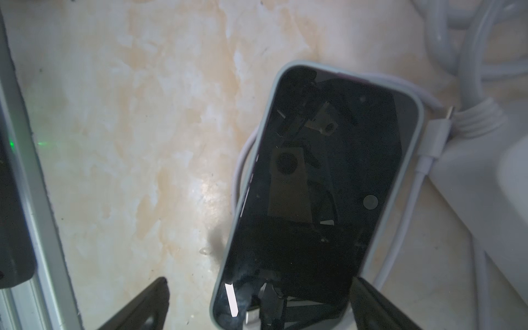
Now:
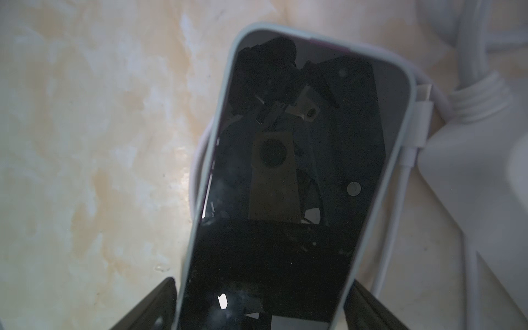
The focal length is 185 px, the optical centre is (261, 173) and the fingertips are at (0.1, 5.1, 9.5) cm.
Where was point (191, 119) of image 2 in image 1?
[237, 131]
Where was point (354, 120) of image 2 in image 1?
[372, 134]
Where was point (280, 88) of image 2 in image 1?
[301, 104]
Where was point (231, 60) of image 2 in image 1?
[273, 92]
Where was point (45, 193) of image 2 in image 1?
[120, 185]
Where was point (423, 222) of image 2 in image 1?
[434, 223]
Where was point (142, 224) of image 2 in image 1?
[192, 214]
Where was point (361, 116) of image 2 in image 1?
[378, 131]
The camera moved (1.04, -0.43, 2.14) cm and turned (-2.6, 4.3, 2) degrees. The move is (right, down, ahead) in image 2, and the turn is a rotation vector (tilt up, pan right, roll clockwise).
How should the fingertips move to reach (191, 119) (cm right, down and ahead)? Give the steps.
In image 1: (237, 131)
Lens distortion: small
Corrected for the turn = (237, 131) rotated by (2.6, -4.3, -2) degrees = (221, 123)
Shift in x = 221 - 191 = 30 px
Pixels from centre = 221 - 261 = -40 px
Depth = (focal length * move right - pixels from centre * move ahead) / shift = (185 * 1.04 - (-40) * 2.14) / 30 = (192.4 - (-85.6)) / 30 = 278 / 30 = 9.3 cm
Right of the camera ≈ -3.5 cm
Down from the camera ≈ -2.5 cm
Offset = (right, down, depth) - fingertips = (-3.5, -2.5, 9.3) - (0.1, 5.1, 9.5) = (-3.6, -7.6, -0.2) cm
Between the fingers? no
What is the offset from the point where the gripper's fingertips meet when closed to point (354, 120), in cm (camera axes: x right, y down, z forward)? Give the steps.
In image 1: (372, 134)
Lens distortion: small
Corrected for the turn = (372, 134) rotated by (2.6, -4.3, -2) degrees = (353, 123)
Shift in y = 123 - 120 = 3 px, too small to triangulate
Estimated depth ≈ 7.7 cm
Right of the camera = (x - centre x) * depth / focal length = (354 - 261) * 7.7 / 185 = 3.9 cm
Down from the camera = (y - centre y) * depth / focal length = (120 - 173) * 7.7 / 185 = -2.2 cm
Offset = (right, down, depth) - fingertips = (3.9, -2.2, 7.7) - (0.1, 5.1, 9.5) = (3.8, -7.3, -1.8) cm
Between the fingers? no
